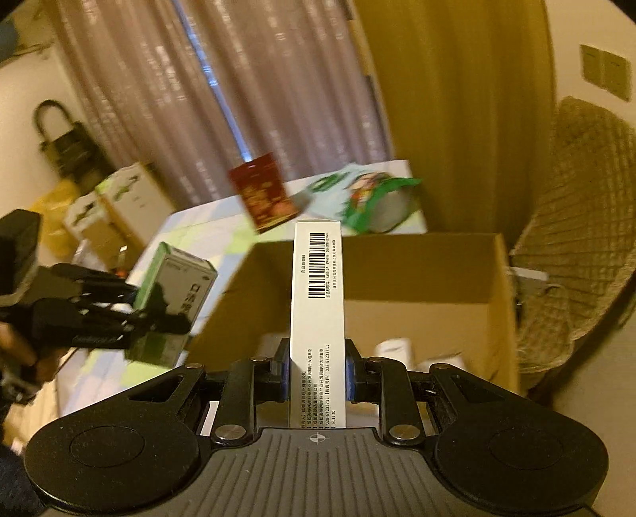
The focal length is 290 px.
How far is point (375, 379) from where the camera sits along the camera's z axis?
0.095 metres

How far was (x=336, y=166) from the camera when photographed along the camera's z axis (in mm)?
1623

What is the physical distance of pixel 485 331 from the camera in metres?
0.340

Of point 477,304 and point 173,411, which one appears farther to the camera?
point 477,304

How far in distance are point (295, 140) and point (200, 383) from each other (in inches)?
65.35

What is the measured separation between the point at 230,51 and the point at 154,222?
0.979 metres

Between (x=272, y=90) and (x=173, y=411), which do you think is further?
(x=272, y=90)

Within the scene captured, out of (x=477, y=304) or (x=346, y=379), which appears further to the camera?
(x=477, y=304)

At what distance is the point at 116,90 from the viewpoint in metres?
1.271

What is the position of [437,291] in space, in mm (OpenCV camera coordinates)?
(162, 21, 379)

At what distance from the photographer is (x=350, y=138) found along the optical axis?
1.476m

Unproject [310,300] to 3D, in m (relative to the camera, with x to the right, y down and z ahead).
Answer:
(-0.003, 0.010, 0.122)

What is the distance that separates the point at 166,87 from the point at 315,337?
1809mm

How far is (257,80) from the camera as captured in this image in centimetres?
128.6

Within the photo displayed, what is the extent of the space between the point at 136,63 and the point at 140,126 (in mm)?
436

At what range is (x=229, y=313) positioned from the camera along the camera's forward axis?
368 mm

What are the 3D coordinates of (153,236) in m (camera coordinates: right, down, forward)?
(-0.826, -0.198, 1.335)

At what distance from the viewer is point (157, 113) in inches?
55.21

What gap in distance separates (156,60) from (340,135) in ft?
3.773

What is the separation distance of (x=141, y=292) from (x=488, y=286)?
397 millimetres

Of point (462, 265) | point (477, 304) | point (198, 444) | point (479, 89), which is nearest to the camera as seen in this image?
point (198, 444)

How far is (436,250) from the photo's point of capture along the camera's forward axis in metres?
0.330

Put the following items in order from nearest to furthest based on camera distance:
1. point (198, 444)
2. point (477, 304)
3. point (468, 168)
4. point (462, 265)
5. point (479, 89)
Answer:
point (198, 444) → point (462, 265) → point (477, 304) → point (479, 89) → point (468, 168)
